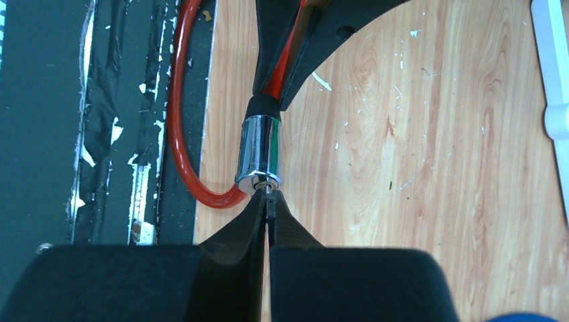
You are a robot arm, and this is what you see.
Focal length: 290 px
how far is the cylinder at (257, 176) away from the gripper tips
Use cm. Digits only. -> 1.4
